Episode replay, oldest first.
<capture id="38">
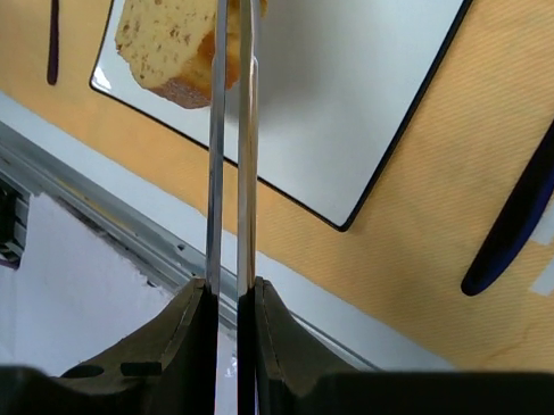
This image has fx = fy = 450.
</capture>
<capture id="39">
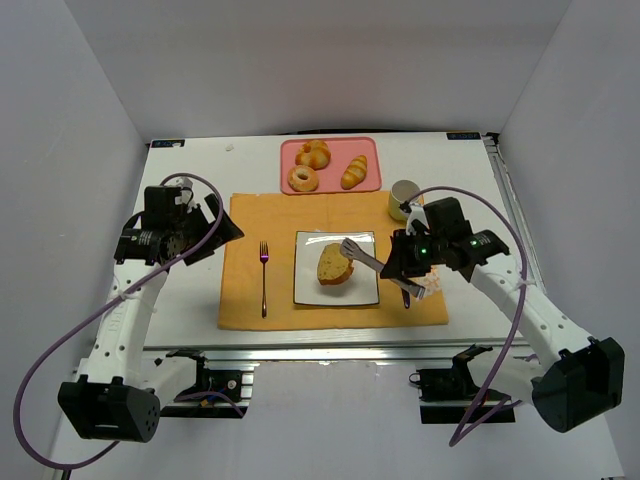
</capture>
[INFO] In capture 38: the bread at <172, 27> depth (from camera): 0.20 m
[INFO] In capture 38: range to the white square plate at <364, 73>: 0.24 m
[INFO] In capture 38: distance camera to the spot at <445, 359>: 0.27 m
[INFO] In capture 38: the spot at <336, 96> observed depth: 0.25 m
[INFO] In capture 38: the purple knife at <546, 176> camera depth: 0.22 m
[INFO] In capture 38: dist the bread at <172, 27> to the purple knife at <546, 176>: 0.19 m
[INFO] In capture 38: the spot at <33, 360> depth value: 0.52 m
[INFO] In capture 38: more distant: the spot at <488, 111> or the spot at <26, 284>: the spot at <26, 284>
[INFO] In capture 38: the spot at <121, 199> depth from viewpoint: 0.38 m
